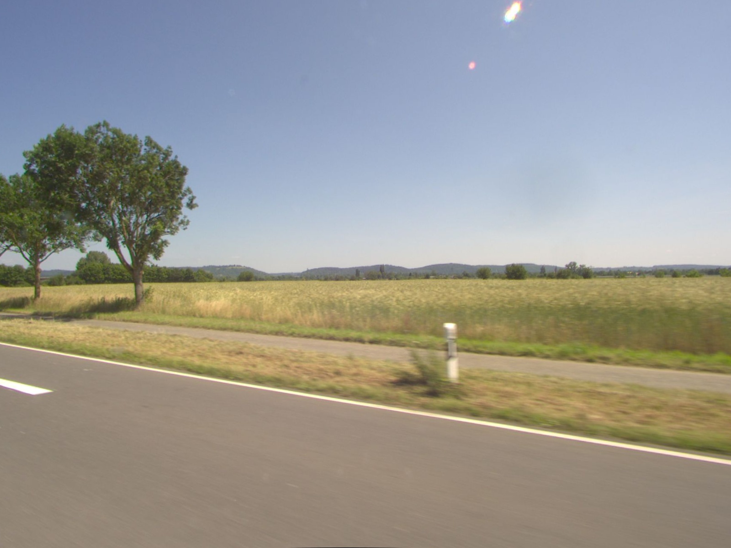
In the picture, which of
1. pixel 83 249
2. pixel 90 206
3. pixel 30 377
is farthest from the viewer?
pixel 83 249

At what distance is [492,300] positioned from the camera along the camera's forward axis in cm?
1441

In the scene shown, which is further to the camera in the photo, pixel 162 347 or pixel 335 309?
pixel 335 309

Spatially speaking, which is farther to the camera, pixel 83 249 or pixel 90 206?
pixel 83 249

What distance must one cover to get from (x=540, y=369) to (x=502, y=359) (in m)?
1.44

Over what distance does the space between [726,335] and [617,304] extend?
7.38 ft

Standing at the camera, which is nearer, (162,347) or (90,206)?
(162,347)

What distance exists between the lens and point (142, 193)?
70.6ft

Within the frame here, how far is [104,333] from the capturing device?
44.0 feet

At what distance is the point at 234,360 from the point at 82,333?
7.89 meters

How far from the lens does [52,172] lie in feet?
70.9

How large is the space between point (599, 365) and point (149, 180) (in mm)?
21034

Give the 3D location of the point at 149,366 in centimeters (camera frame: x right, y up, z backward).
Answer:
(-410, -170, -830)

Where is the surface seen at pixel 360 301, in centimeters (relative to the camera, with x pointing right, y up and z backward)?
(-22, -102, -1703)

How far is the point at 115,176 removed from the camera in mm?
20211

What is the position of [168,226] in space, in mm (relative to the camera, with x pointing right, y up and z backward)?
(-10499, 2419, -23488)

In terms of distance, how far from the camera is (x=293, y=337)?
1449cm

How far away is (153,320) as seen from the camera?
19.3 m

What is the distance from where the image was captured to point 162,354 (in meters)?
9.25

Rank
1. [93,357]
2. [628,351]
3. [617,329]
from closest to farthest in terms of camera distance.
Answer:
[93,357]
[628,351]
[617,329]

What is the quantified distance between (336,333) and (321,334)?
52 cm

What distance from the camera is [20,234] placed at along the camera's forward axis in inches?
1265

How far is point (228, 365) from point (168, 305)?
16712 mm
